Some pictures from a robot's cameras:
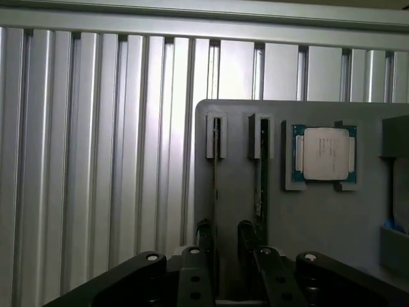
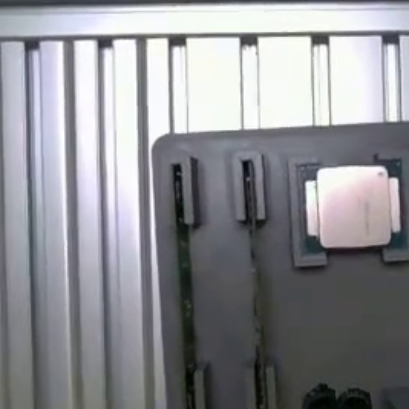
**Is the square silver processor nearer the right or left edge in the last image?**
right

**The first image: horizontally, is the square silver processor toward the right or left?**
right

